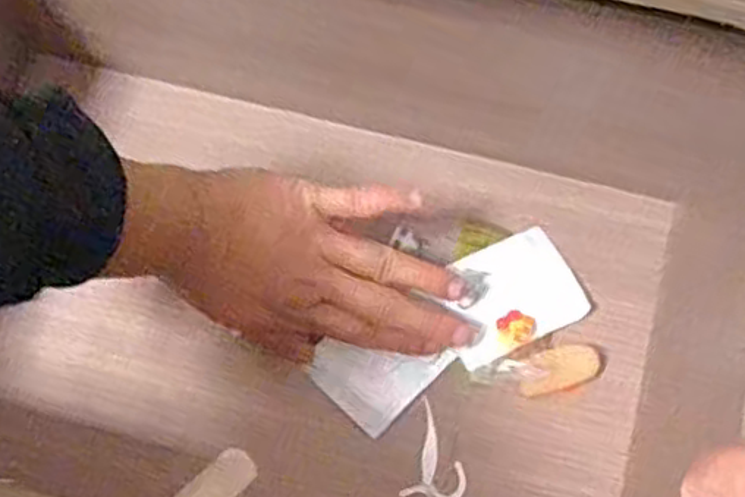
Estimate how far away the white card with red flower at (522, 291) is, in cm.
48.9
